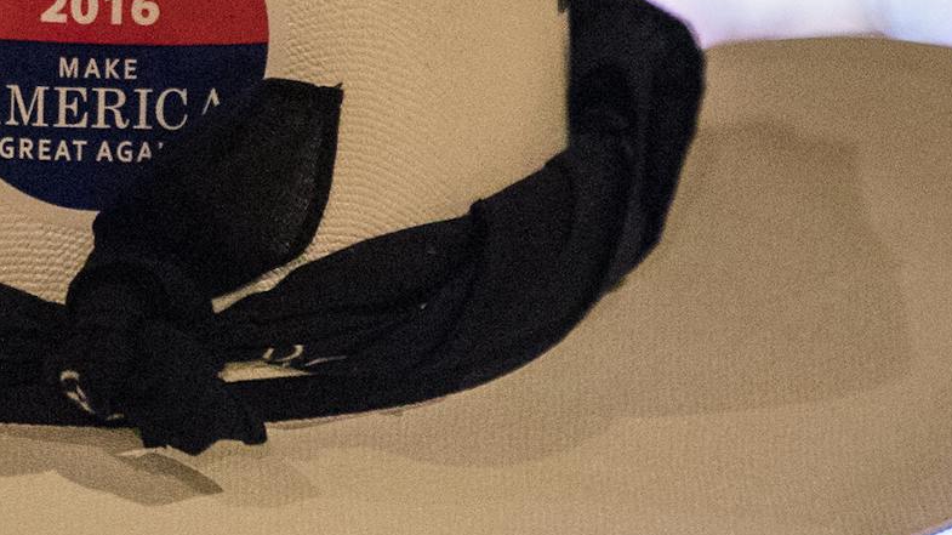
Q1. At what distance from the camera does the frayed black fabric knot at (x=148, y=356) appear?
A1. Seen from the camera, the frayed black fabric knot at (x=148, y=356) lies at a depth of 59.1cm.

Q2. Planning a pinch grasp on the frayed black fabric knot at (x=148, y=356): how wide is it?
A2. The frayed black fabric knot at (x=148, y=356) measures 3.2cm across.

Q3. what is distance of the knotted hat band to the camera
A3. From the look of it, the knotted hat band is 59.8cm from the camera.

